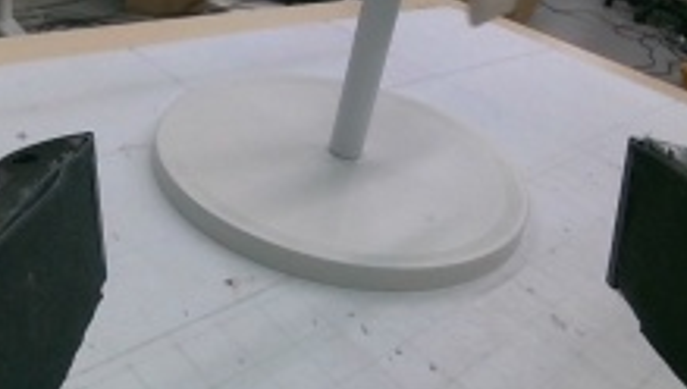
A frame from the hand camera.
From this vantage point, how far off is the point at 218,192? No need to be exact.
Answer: 326mm
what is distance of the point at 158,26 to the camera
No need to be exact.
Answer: 528mm
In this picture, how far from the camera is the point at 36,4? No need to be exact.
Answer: 2229mm
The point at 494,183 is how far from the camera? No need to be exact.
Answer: 392mm
